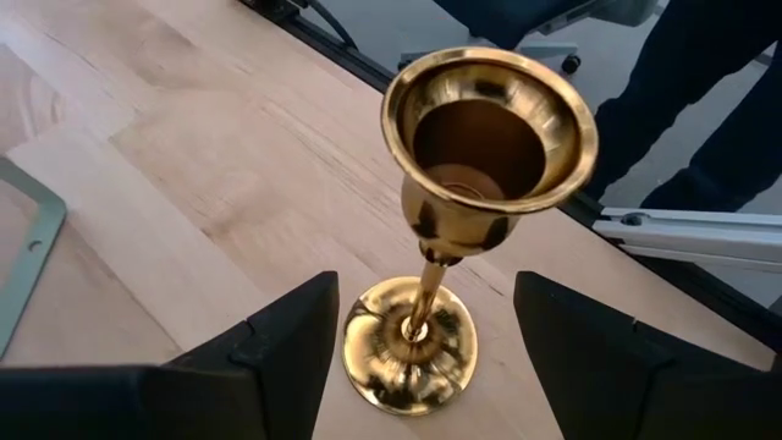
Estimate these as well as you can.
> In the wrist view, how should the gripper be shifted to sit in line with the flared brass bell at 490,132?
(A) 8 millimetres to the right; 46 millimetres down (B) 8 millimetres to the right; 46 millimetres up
(B)
